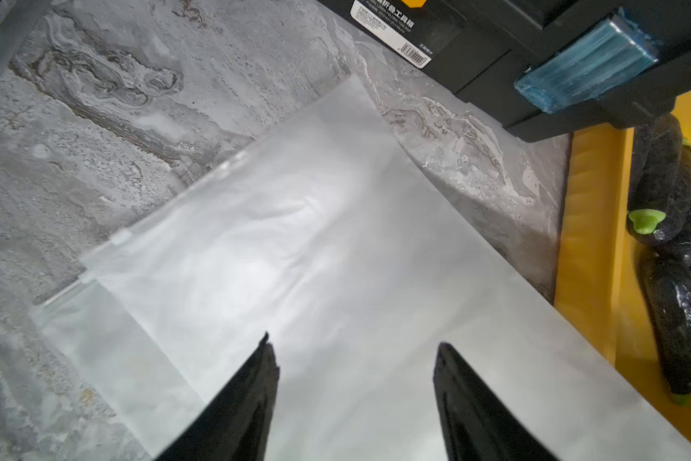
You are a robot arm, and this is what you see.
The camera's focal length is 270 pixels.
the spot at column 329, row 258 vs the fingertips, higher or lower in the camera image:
higher
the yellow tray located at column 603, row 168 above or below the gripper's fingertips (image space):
above
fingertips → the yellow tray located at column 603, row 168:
31 cm
